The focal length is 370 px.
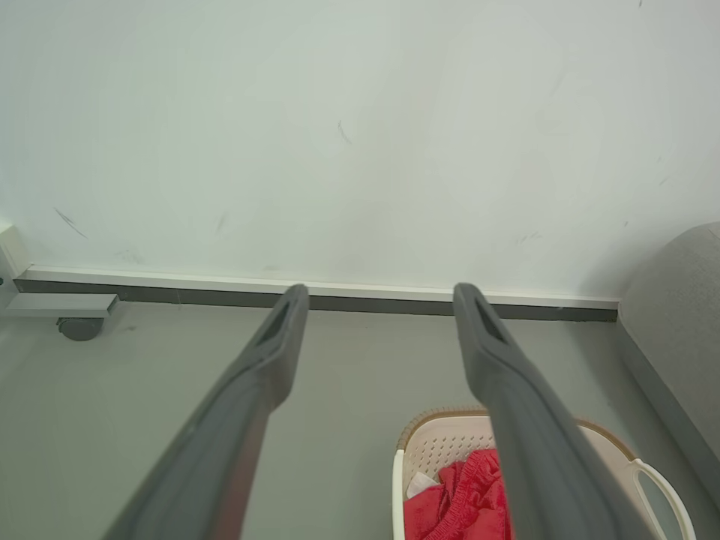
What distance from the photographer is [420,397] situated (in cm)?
61.5

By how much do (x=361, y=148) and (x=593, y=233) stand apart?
0.48 meters

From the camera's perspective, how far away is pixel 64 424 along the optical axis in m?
0.52

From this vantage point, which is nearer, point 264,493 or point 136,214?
point 264,493

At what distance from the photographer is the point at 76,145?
0.57 meters

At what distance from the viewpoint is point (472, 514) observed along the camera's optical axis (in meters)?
0.41

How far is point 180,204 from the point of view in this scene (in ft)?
2.07

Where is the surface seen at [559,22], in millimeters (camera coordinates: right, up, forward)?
(281, 350, 500)

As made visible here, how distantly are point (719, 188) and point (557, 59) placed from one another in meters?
0.44

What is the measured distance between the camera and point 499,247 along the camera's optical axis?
2.284 feet

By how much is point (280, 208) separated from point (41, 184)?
389 mm

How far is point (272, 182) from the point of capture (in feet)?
2.02

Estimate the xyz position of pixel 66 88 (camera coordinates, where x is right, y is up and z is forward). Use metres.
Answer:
(-0.421, 0.262, 0.529)

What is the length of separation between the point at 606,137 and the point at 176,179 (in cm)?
71.4

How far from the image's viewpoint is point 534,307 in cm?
77.9

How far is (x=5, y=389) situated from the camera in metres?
0.56

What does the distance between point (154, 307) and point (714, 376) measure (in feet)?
3.10

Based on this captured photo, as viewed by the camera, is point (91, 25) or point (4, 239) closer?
point (91, 25)

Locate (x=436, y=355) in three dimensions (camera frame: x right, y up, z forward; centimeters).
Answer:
(14.9, -16.6, 69.2)

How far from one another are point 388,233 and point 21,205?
2.065 feet

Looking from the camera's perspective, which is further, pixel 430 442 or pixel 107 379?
pixel 107 379
